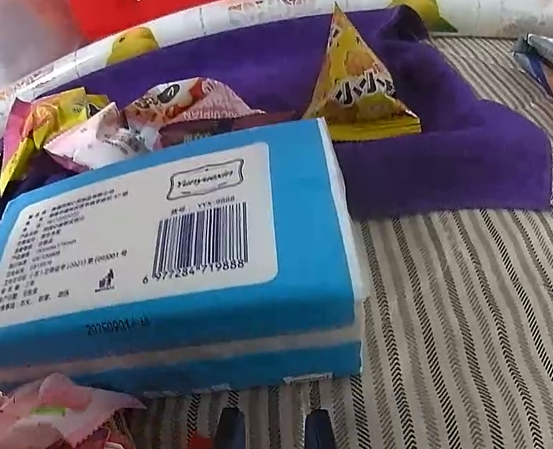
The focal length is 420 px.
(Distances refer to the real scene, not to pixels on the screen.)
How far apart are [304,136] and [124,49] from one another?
0.878 ft

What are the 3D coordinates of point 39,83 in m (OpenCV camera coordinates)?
(-0.227, -0.151, 0.345)

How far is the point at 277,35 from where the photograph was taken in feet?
1.089

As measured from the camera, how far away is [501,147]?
0.605 ft

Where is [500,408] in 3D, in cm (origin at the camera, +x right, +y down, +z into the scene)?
(8.4, 6.4, 12.6)

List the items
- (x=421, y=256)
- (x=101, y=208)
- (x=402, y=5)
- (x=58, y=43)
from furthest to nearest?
1. (x=58, y=43)
2. (x=402, y=5)
3. (x=421, y=256)
4. (x=101, y=208)

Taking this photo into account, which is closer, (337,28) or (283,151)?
(283,151)

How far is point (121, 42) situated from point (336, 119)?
9.04 inches

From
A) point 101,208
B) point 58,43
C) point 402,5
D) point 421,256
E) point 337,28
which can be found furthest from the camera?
point 58,43

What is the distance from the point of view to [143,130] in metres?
0.225

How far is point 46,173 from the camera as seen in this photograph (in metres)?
0.238

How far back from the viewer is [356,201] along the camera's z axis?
7.80 inches

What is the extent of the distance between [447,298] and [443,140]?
74 mm

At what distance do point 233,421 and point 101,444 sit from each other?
0.050 metres

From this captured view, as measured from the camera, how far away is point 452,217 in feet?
0.644

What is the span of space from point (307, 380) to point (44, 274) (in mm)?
106

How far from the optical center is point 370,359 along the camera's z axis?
0.151m

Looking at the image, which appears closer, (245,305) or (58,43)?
(245,305)

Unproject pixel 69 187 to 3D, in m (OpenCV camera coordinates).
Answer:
(-0.090, -0.020, 0.167)

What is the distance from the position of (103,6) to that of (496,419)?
46.0 centimetres

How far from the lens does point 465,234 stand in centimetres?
18.8

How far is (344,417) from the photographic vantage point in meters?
0.136

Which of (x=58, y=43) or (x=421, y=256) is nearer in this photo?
(x=421, y=256)
